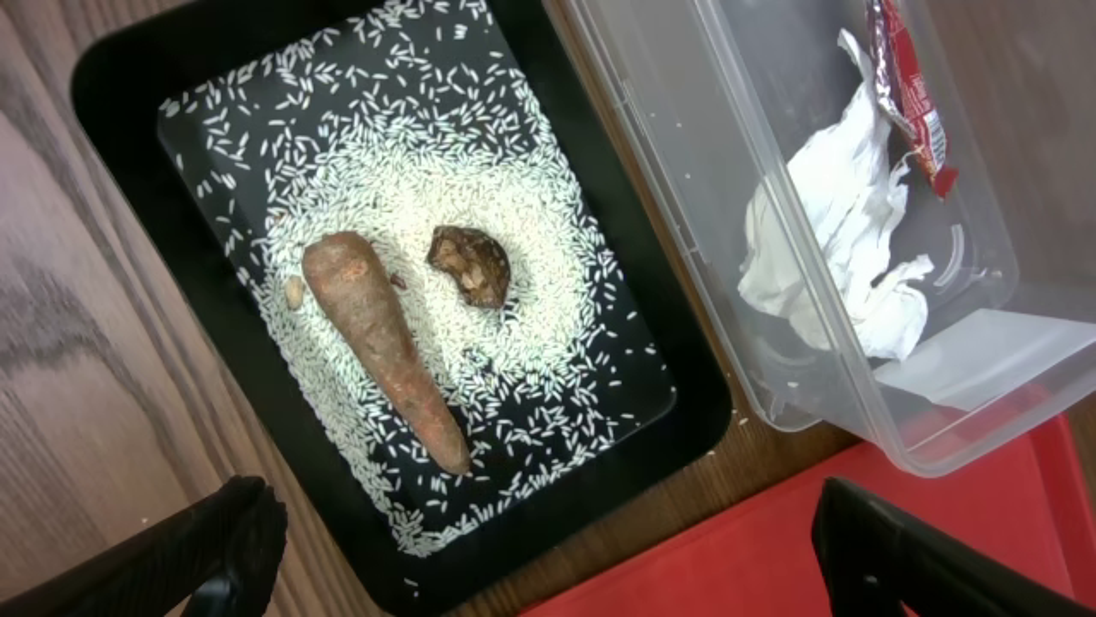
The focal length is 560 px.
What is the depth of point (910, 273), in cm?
30.3
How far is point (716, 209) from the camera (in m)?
0.254
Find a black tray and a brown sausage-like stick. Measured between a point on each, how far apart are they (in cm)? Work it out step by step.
Black tray: at (142, 65), depth ≈ 22.6 cm
Brown sausage-like stick: at (345, 271), depth ≈ 23.3 cm
Difference in the image plane ≈ 11.8 cm
Depth difference = 23.3 − 22.6 = 0.7 cm
Straight-line distance = √(difference in the image plane² + depth difference²) = √(11.8² + 0.7²) = 11.8 cm
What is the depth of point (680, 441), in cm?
28.0
